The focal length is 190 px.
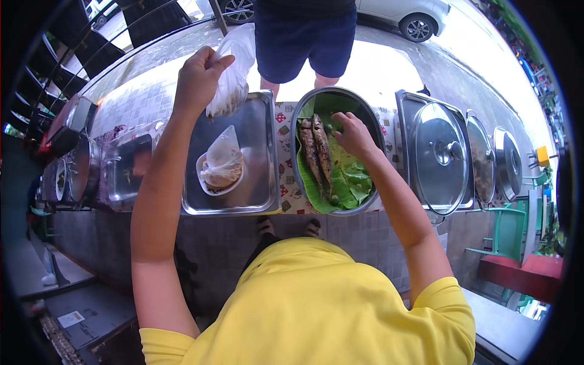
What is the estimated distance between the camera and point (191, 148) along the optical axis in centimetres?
44.4

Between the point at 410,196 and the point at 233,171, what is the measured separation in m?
0.363

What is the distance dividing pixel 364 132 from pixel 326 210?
196mm

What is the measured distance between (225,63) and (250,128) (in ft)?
1.119

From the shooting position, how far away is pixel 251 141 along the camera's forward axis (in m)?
0.574

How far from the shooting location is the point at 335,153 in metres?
0.490

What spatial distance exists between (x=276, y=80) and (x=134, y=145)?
0.599 metres

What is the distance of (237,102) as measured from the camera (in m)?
0.314

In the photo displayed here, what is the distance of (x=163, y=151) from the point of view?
0.192m

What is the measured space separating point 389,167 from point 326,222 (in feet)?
3.433

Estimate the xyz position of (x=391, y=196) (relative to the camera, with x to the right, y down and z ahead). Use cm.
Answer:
(19.4, 1.3, 30.3)

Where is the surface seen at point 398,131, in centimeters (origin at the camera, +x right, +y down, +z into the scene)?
(34.5, -17.7, 47.8)

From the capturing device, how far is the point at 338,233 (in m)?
1.316

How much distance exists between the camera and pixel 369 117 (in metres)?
0.468

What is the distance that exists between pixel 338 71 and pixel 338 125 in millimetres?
491

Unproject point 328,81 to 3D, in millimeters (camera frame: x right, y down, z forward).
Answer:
(207, -522, 774)

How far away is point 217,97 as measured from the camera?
0.253 meters

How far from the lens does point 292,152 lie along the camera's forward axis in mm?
444
